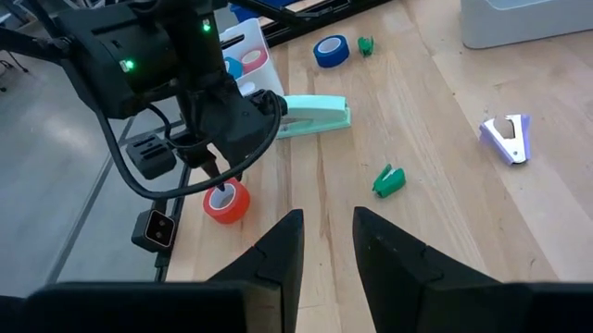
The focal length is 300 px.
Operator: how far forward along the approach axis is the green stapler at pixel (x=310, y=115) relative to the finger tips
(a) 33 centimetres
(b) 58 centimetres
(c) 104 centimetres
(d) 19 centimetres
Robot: a
